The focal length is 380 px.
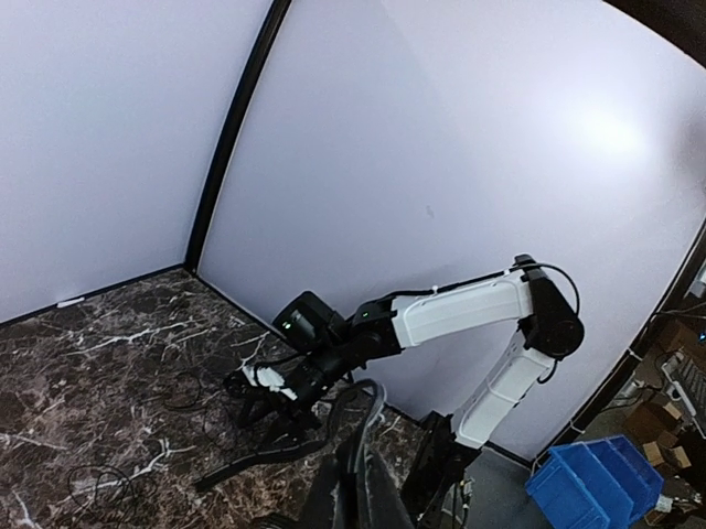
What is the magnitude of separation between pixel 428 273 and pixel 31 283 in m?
0.782

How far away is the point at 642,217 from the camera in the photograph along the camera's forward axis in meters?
0.550

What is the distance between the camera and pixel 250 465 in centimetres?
49.4

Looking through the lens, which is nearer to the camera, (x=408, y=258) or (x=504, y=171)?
(x=504, y=171)

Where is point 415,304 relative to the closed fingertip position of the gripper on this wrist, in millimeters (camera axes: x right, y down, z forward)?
(87, -5, 376)

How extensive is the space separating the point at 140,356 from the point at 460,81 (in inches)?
30.68

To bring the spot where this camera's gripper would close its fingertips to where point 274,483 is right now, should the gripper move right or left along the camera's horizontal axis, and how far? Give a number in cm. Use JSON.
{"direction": "left", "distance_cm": 10.7}

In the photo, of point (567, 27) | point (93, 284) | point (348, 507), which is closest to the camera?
point (348, 507)

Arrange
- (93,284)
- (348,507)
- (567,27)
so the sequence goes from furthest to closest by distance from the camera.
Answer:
(93,284)
(567,27)
(348,507)

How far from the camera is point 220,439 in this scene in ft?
1.745

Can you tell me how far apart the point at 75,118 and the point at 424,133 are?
631 millimetres

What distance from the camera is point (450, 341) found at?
0.759 metres

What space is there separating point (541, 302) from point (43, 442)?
0.682m

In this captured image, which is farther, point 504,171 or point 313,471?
point 504,171

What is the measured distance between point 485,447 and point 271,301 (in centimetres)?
61.5

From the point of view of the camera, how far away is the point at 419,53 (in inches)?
25.60

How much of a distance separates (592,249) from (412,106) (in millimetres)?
443

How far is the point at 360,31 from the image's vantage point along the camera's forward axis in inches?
26.91

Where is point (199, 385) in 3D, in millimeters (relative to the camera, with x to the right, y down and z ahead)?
(-255, 210, 612)

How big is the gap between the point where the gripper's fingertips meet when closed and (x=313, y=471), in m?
0.537

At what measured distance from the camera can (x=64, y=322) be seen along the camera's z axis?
0.569 meters

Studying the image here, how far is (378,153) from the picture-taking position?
0.733 m

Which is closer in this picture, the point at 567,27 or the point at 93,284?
the point at 567,27

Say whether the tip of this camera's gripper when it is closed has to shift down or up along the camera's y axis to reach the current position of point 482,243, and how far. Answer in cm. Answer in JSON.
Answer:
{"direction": "up", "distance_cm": 9.8}

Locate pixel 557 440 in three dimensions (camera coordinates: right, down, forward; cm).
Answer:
(47.8, 39.0, 69.2)

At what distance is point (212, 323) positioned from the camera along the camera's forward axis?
776 mm

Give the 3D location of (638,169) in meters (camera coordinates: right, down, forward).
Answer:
(0.542, -0.178, 0.535)
